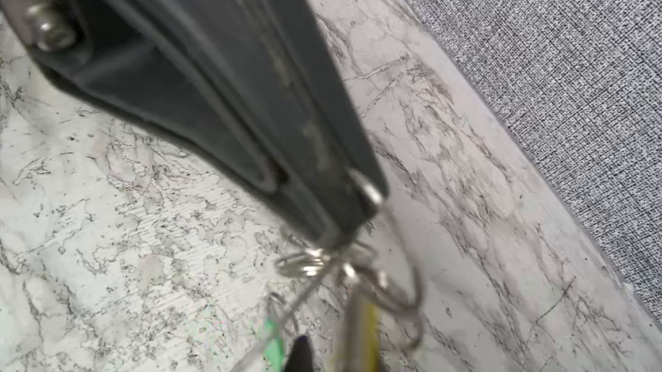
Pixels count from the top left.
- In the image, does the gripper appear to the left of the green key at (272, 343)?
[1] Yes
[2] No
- 2
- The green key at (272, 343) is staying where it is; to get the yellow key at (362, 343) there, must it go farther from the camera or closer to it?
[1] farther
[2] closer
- 1
